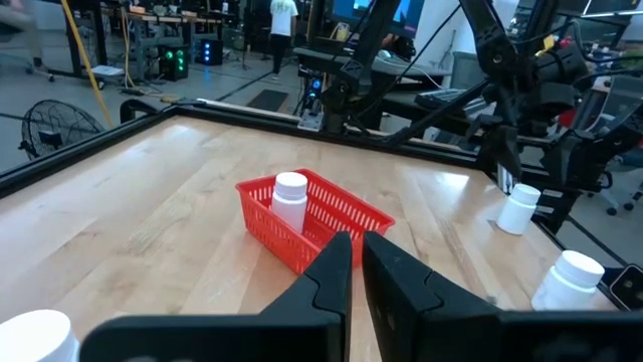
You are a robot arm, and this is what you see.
**Question:** Gripper fingertips to the red basket located at (x=338, y=212), straight line: at most 20 cm? Return a boolean.
**Answer:** False

**Question:** Quick one: left or right to line the gripper up with the cap located at (x=579, y=267)?
**Answer:** Right

**Question:** To get to the bottle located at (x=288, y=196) in this view, which way must the cap located at (x=579, y=267) slide, left or right?
**Answer:** Left

